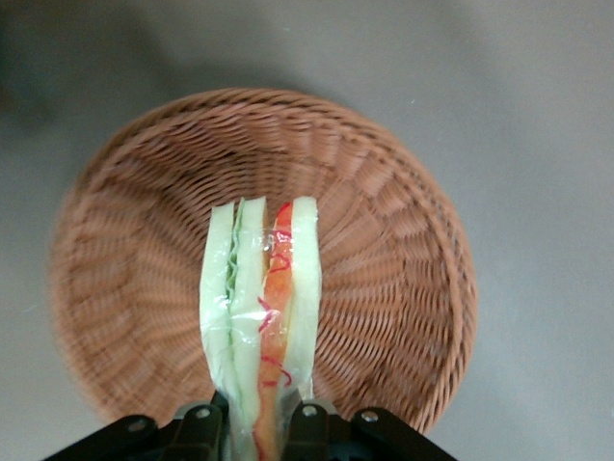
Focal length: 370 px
Of the basket at pixel (384, 250) and the sandwich at pixel (260, 317), is the latter farther from the camera? (Y/N) N
how far away is the spot at (149, 195) from the camera in this shot
(Unit: cm) 27.6 cm
How far away from the viewer does the spot at (445, 263) sit, in cm? 23.8 cm
hey which is further back, the spot at (440, 76) or the spot at (210, 366) the spot at (440, 76)
Am I right that the spot at (280, 176) is closer to the camera than the spot at (268, 321), or not? (Y/N) N
Estimate the distance from the camera to the spot at (86, 46). (Unit: cm) 28.0 cm
Please determine how far apart the sandwich at pixel (260, 317) and the basket at pixel (384, 250) are. (Unit: cm) 16.7 cm
How far is it from the spot at (149, 195) over to the spot at (280, 176), in cm? 9.8 cm
